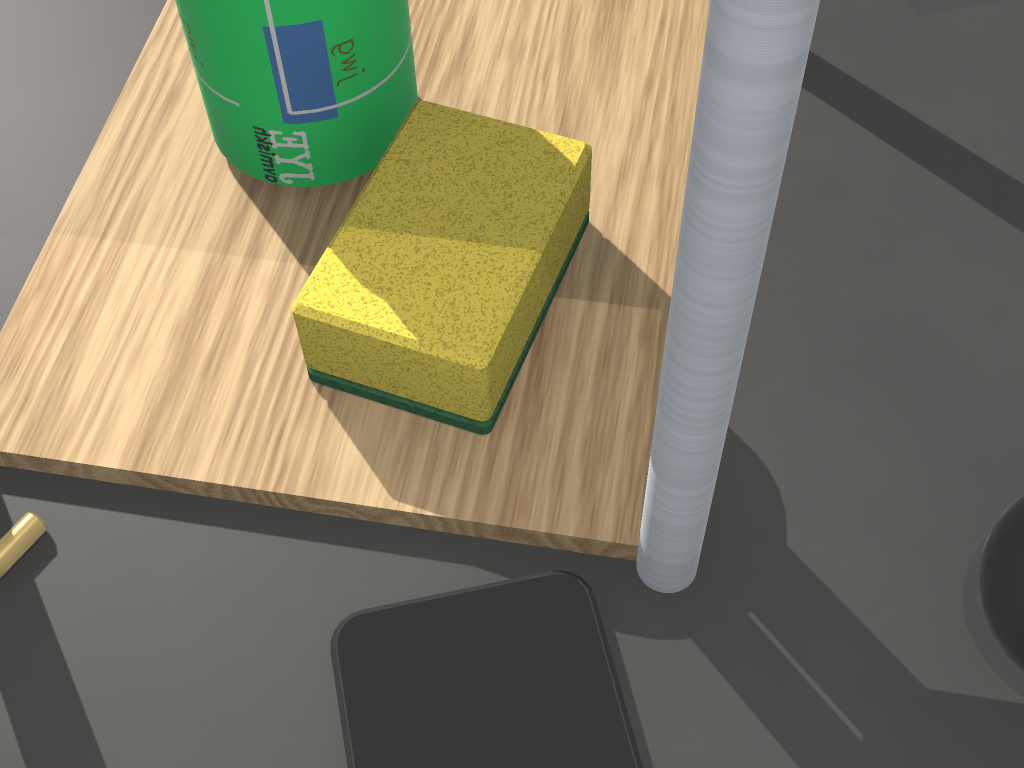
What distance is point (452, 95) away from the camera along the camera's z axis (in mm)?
454

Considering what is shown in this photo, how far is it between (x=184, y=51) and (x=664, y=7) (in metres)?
0.175

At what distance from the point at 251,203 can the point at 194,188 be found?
21 mm

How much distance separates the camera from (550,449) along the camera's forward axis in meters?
0.370

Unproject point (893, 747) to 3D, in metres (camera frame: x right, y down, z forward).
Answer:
(0.096, 0.091, 0.328)

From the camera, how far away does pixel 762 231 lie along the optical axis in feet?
0.776

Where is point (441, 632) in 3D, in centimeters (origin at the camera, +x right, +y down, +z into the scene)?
(-1.8, 6.5, 33.9)

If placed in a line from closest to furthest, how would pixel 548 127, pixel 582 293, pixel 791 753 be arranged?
pixel 791 753, pixel 582 293, pixel 548 127

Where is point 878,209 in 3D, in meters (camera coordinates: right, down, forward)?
(0.121, -0.058, 0.432)

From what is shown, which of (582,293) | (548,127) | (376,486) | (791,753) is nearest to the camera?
(791,753)

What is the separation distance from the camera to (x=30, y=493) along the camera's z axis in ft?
1.231

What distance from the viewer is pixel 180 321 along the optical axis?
15.71 inches

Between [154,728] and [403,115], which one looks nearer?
[154,728]

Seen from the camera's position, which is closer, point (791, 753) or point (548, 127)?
point (791, 753)

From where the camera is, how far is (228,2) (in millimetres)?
364

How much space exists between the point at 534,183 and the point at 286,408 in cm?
9.8

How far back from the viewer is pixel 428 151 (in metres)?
0.389

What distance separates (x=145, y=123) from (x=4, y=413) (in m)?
0.122

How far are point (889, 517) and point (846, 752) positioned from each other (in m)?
0.070

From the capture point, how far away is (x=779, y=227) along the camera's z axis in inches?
16.86

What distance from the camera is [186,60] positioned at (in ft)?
1.532

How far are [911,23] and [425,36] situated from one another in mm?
180
